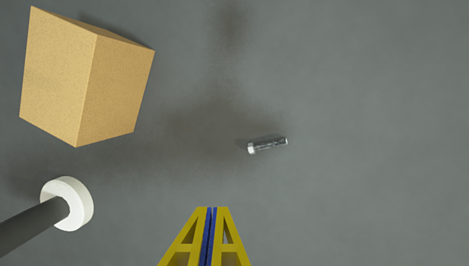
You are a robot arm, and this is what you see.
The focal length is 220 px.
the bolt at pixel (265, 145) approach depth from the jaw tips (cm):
14.6
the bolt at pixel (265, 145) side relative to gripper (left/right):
right
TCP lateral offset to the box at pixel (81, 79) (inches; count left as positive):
5.4
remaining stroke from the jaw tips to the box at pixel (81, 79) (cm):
13.1
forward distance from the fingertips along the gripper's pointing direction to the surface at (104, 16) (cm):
24.8
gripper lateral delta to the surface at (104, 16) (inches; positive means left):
6.4
